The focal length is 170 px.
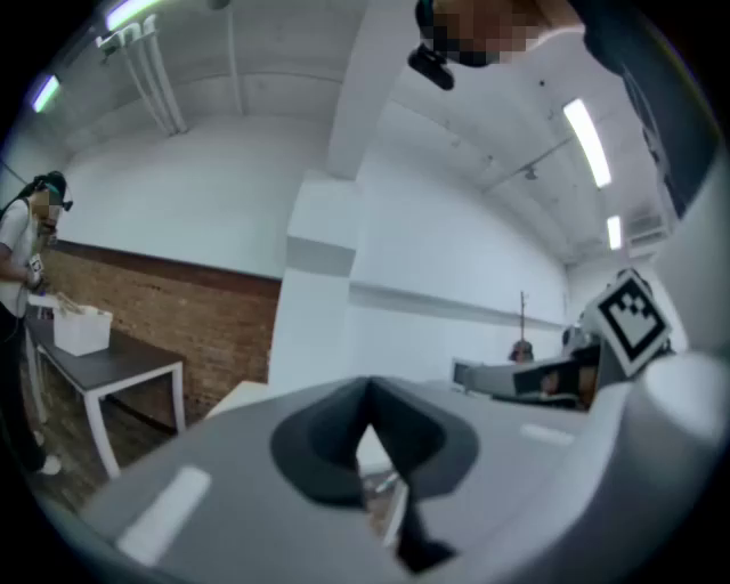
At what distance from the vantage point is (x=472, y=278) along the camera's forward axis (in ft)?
4.913

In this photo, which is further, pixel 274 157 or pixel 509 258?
pixel 509 258

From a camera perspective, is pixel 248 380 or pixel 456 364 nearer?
pixel 248 380

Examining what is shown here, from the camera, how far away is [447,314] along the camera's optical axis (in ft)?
4.960

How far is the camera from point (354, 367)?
117.6 centimetres

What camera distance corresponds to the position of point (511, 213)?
2165mm

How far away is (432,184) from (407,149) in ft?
1.736

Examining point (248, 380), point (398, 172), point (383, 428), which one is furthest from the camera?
point (398, 172)

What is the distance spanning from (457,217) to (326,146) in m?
1.483

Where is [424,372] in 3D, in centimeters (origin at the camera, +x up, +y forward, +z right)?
(-69.3, 134.1, 49.5)

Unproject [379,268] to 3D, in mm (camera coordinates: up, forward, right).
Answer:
(159, 1197, 89)

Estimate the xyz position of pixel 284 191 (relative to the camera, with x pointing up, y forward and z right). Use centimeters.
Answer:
(74.9, 110.4, -61.1)

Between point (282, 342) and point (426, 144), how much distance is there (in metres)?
2.348

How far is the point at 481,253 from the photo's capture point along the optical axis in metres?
1.630

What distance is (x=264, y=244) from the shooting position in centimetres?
100.6

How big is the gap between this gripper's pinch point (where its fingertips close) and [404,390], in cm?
2.7

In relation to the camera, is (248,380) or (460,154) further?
(460,154)

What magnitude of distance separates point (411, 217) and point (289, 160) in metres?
1.150

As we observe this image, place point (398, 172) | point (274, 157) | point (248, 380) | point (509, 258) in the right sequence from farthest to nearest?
1. point (509, 258)
2. point (398, 172)
3. point (274, 157)
4. point (248, 380)

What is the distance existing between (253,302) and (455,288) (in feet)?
5.210

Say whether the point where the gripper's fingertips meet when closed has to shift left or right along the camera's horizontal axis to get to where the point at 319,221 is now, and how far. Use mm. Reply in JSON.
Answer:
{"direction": "left", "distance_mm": 277}

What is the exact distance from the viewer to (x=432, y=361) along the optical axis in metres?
1.384

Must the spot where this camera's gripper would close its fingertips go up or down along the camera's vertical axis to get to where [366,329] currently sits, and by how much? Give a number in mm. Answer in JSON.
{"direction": "down", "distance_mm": 228}

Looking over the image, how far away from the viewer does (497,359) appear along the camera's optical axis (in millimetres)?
1666

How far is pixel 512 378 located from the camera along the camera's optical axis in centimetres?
9.8

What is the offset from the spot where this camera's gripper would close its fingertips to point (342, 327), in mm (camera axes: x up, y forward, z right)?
(-170, 913, -153)

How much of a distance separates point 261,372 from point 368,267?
103.3 cm
